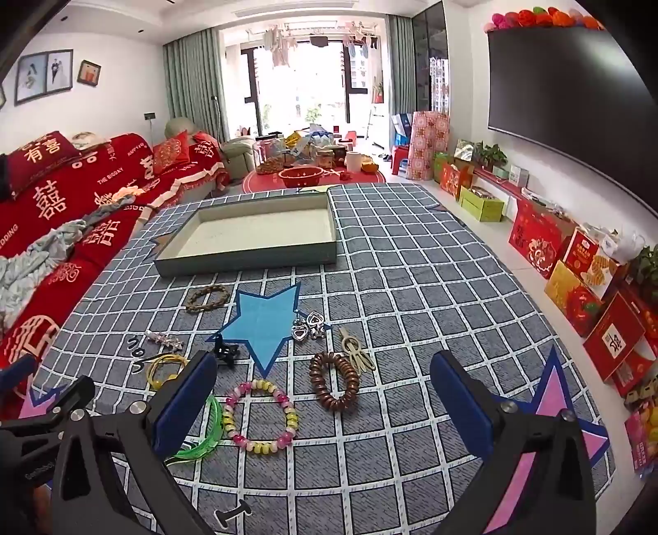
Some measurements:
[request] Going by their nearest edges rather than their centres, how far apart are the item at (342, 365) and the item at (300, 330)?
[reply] around 3.2cm
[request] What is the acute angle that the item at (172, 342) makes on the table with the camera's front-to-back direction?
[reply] around 81°
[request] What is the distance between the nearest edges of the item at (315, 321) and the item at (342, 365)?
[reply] around 3.1cm
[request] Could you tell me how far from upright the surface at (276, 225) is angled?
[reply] around 88°
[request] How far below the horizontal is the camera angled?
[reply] around 36°
